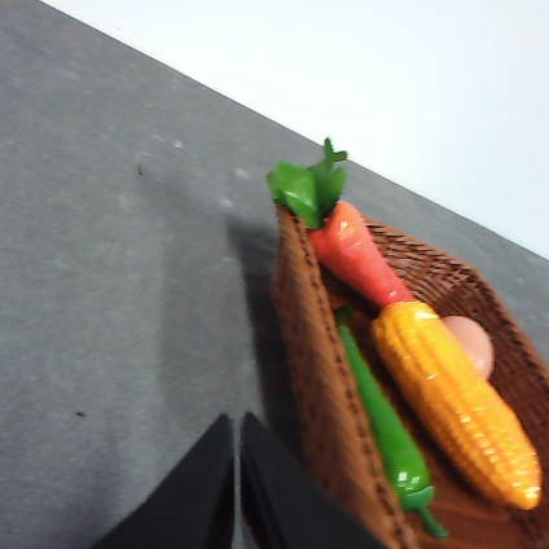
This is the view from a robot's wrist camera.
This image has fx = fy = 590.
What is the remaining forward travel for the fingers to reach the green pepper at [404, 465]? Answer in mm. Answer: 128 millimetres.
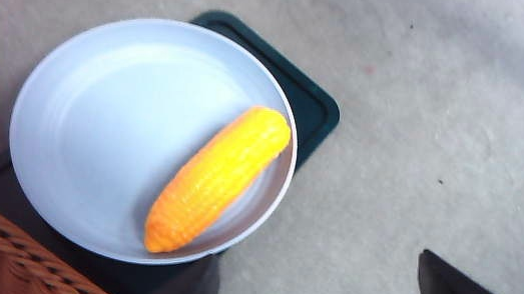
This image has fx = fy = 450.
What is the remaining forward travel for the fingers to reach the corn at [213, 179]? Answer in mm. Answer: 195 millimetres.
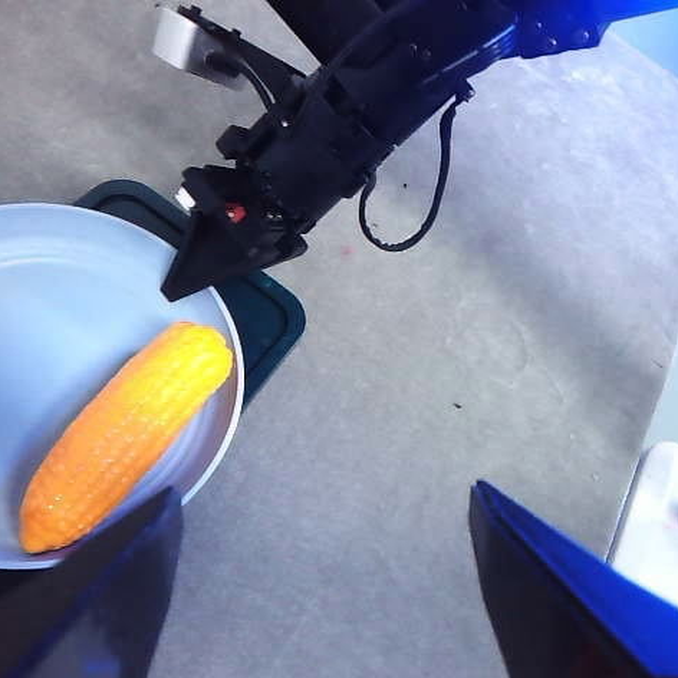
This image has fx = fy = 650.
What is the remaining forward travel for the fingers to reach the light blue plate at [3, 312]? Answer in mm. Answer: 249 millimetres.
